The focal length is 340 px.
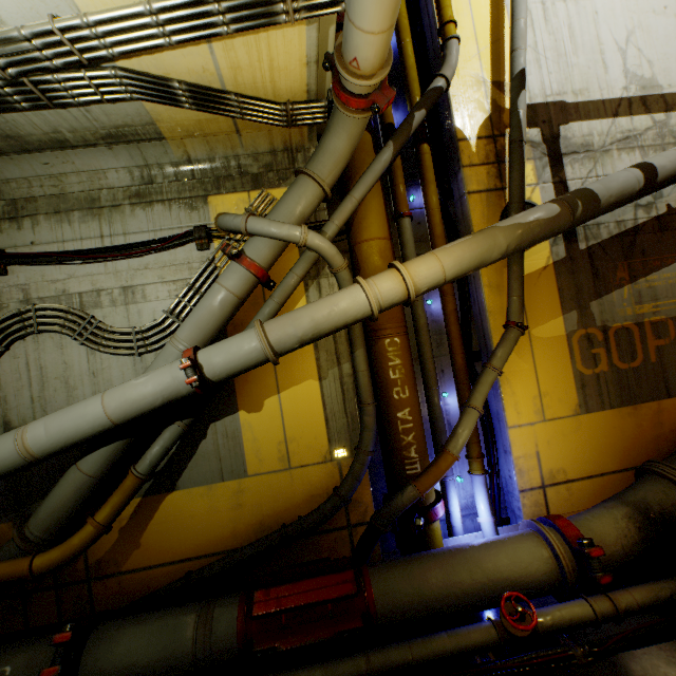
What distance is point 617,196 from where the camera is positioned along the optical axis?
185 inches

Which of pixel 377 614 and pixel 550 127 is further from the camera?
pixel 550 127

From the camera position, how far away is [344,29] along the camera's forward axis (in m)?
3.35

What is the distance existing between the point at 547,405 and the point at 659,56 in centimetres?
679

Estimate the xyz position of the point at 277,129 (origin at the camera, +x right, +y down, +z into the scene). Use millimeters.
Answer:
(-927, -3182, 5156)

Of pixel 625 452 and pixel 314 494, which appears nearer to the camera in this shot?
pixel 314 494

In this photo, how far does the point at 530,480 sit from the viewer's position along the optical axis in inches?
222

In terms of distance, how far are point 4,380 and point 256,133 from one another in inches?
208

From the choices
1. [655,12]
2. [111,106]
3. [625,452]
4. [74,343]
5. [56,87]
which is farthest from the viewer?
[655,12]

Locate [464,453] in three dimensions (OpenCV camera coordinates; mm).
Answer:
(2248, 2060, 6020)

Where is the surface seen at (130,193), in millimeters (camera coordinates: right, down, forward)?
(-3274, -2274, 5332)

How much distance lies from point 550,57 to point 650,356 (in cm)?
560

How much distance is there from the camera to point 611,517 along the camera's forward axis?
15.1 ft

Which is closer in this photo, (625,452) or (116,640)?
(116,640)

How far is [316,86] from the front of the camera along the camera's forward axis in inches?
175

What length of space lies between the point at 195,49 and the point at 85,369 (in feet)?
14.9

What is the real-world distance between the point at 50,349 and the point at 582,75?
1009 cm

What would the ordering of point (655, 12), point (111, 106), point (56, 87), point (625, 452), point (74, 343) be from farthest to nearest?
point (655, 12) > point (625, 452) > point (74, 343) > point (111, 106) > point (56, 87)

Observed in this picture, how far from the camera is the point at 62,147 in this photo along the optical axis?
15.8 feet

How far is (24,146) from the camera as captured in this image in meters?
4.69

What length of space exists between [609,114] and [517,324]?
4.46 m

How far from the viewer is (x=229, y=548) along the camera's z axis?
17.0ft

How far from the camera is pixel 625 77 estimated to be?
6160mm
